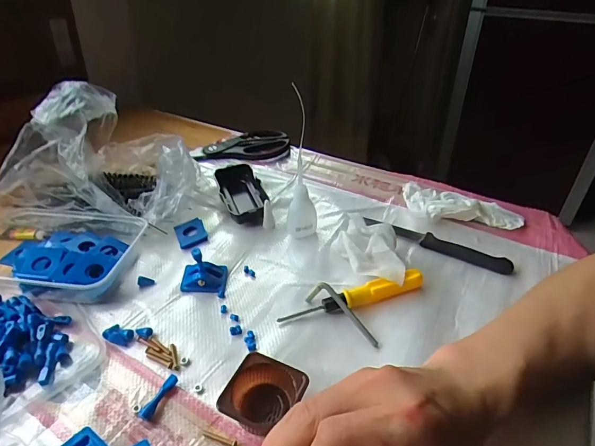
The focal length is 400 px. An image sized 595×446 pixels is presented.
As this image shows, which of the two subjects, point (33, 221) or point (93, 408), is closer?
point (93, 408)

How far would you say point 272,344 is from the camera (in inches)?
14.02

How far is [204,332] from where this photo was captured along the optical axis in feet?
1.21

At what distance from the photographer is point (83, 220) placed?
460 mm

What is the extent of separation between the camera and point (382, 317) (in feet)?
1.23

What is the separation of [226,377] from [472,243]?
0.30 m

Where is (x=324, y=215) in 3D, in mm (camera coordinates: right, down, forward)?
(34, -9, 509)

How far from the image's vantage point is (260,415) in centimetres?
30.6

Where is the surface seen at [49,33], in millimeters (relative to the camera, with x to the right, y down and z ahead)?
(-419, -322, 678)

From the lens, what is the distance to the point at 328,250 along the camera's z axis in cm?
45.7

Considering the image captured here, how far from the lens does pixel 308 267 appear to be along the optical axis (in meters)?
0.44

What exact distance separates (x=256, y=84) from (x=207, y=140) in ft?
1.95

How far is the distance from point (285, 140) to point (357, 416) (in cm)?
51.2

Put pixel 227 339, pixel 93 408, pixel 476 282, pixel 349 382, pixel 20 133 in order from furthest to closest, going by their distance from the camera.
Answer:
pixel 20 133 > pixel 476 282 > pixel 227 339 > pixel 93 408 > pixel 349 382

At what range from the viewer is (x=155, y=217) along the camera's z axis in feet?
1.53

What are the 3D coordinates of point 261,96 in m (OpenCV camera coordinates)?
(-0.115, -0.402, 1.271)

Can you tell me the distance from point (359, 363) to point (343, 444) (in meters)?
0.15

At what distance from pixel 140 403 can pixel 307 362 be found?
0.451ft

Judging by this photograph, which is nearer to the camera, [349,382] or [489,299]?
[349,382]

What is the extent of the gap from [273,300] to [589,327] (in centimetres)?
26.0

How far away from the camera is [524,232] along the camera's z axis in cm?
47.3

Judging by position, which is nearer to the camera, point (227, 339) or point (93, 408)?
point (93, 408)

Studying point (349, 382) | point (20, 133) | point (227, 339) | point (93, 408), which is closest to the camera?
point (349, 382)
